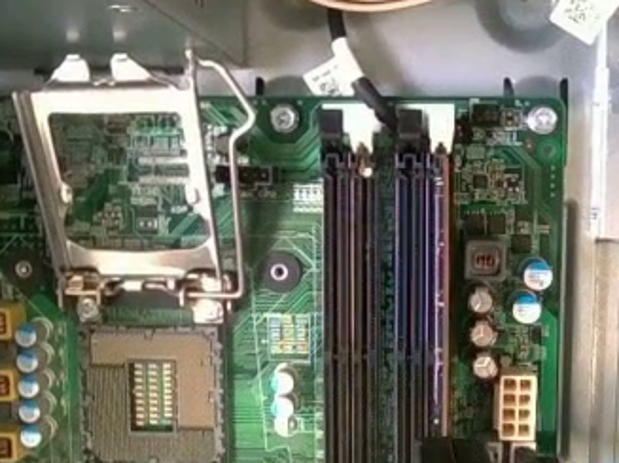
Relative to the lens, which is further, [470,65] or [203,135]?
[470,65]

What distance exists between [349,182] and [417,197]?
1.9cm

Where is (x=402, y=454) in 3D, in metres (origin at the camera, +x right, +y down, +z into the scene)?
(0.026, 0.063, 0.209)

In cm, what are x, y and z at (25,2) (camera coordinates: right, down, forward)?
(-5.2, -4.2, 14.6)

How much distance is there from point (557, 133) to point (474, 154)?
0.079 feet

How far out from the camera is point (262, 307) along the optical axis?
0.218m

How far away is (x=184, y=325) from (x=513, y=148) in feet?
0.350

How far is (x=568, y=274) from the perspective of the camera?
8.40 inches

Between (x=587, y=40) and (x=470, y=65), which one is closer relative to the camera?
(x=587, y=40)

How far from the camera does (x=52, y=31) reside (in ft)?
0.568

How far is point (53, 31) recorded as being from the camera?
0.173m

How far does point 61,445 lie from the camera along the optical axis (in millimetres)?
229

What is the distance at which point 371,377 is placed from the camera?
8.25 inches

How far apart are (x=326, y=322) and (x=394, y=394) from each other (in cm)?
2.8

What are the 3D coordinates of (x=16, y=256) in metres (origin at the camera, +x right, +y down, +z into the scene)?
(-0.084, 0.007, 0.227)

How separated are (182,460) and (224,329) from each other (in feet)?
0.134

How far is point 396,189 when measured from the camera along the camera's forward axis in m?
0.204

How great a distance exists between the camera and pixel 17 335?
220 mm

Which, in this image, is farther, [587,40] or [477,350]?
[477,350]

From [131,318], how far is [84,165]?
46 mm

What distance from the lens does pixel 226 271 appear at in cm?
21.4
